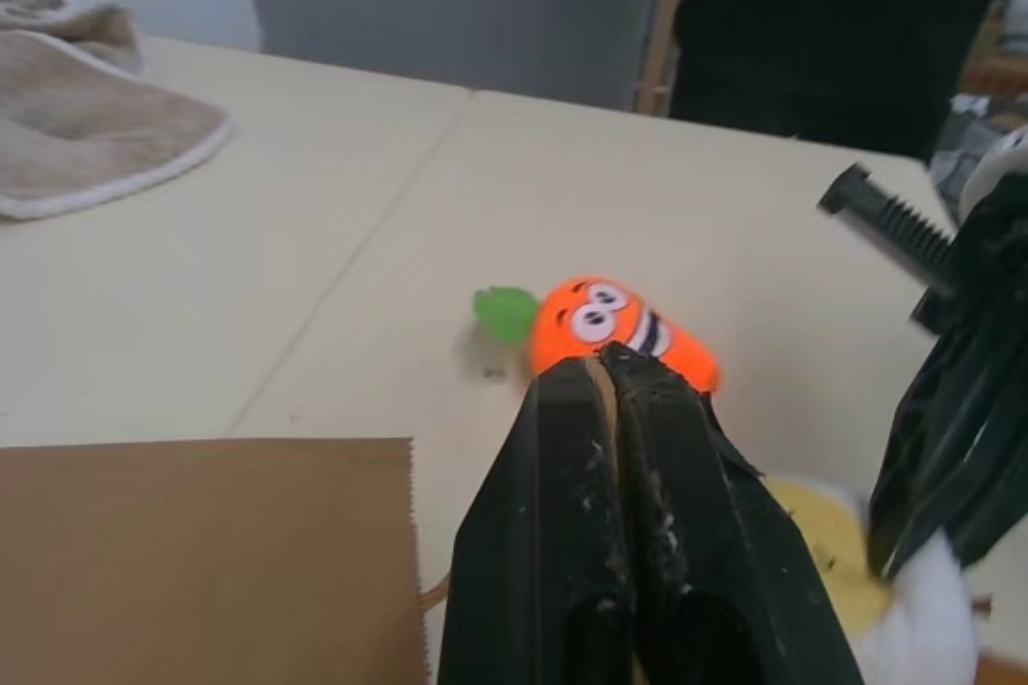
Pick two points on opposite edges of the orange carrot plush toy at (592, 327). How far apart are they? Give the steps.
Real span ≈ 10.2 cm
Opposite edges: (477, 314), (697, 340)
Span in pixels = √((697 − 477)² + (340 − 314)²) = 222 px
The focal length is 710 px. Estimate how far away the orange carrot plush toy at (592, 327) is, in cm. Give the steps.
Depth = focal length × real span / span in pixels = 710 × 10.2 / 222 = 32.6 cm
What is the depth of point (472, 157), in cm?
50.8
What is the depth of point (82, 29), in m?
0.53
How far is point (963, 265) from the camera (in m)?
0.16
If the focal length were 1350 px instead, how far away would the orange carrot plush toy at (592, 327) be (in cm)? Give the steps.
Depth = focal length × real span / span in pixels = 1350 × 10.2 / 222 = 62.0 cm
